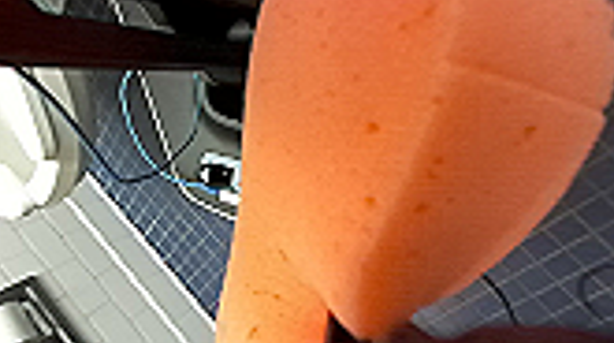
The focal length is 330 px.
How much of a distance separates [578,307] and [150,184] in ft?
3.653

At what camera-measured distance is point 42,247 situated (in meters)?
0.875

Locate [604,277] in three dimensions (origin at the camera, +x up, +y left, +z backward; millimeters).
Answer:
(-201, -563, -619)

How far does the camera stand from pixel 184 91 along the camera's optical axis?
0.477m

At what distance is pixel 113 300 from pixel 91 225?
0.253 meters

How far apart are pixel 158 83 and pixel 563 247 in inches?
30.44

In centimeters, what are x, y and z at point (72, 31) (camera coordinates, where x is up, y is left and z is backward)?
(5.3, 8.9, -12.2)

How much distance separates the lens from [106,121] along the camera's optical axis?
3.263 ft

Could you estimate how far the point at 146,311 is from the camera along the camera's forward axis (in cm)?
93.9

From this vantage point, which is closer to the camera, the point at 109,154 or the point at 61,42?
the point at 61,42

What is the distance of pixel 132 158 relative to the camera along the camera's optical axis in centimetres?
99.4

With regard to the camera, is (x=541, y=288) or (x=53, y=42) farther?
(x=541, y=288)

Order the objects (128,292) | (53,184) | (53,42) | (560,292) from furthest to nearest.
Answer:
(128,292) > (560,292) > (53,184) > (53,42)

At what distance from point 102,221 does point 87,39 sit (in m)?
1.093

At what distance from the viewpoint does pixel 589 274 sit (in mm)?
620

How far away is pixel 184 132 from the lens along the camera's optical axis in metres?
0.491

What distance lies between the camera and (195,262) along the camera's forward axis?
1011 mm

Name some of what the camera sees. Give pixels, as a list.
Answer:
- sponge (414,165)
